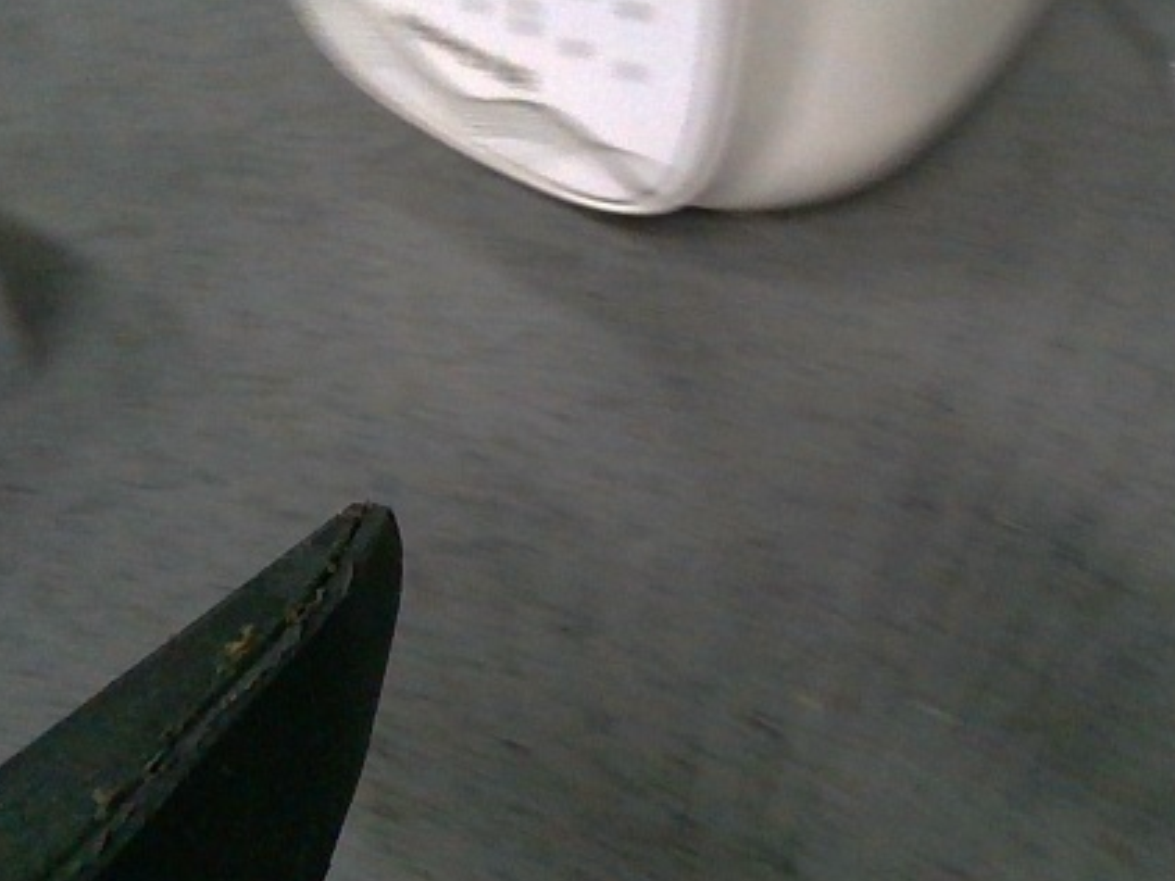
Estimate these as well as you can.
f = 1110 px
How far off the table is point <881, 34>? ~7.9 centimeters.
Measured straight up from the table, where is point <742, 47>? ~8.5 centimeters.
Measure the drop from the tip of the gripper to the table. ~14.1 centimeters.
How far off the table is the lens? ~22.9 centimeters.
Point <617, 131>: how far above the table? ~5.4 centimeters.
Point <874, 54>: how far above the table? ~7.3 centimeters.
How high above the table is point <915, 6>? ~8.4 centimeters.
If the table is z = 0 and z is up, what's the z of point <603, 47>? ~7.7 centimeters.
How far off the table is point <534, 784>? ~0.0 centimeters.
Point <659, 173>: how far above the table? ~4.5 centimeters.
